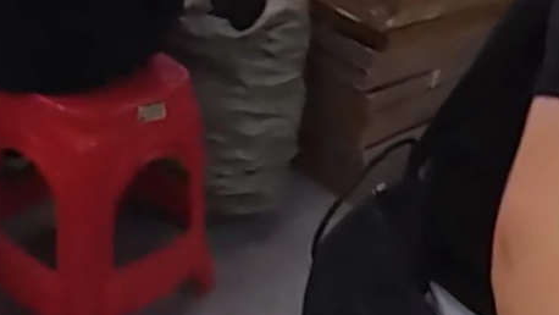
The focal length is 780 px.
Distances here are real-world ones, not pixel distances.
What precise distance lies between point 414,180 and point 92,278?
868 millimetres

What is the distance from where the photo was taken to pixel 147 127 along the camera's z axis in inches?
51.62

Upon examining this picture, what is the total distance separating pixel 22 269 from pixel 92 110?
0.350 metres

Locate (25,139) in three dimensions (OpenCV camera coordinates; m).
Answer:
(-0.418, -0.029, 1.325)

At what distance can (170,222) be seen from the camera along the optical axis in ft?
5.359

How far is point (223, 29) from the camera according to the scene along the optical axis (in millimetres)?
1599

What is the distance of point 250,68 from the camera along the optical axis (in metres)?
1.648

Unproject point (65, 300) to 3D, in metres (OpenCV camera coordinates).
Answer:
(-0.375, 0.252, 1.411)

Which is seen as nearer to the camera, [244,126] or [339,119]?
[244,126]

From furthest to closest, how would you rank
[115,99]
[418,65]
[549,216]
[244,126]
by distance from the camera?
[418,65] → [244,126] → [115,99] → [549,216]

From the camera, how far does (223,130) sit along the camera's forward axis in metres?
1.683

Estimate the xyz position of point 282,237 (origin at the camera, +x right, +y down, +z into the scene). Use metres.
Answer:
(0.007, 0.181, 1.785)

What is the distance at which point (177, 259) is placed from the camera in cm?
157.2

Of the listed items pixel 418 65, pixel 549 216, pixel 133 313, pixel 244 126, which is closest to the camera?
pixel 549 216

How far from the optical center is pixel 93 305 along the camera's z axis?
55.75 inches

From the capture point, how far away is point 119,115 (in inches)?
49.96

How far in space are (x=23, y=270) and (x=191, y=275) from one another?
0.313 metres

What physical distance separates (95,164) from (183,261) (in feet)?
1.175

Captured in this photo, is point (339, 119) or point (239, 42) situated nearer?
point (239, 42)

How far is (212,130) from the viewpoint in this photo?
1674 mm

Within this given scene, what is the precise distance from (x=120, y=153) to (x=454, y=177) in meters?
0.727

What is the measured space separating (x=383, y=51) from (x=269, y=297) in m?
0.624

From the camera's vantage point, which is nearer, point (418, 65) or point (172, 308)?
point (172, 308)
